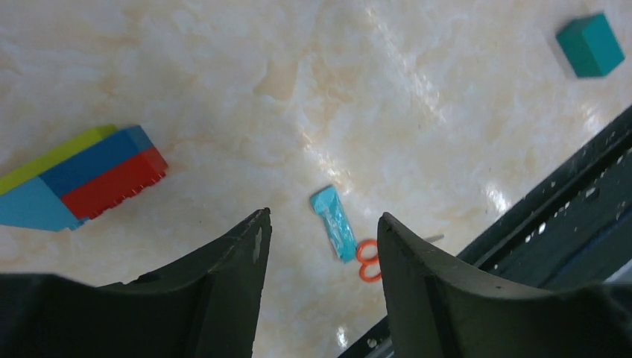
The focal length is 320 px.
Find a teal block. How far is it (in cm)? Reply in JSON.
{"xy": [586, 39], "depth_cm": 26.9}
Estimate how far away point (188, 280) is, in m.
0.07
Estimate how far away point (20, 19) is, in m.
0.22
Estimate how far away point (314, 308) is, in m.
0.31
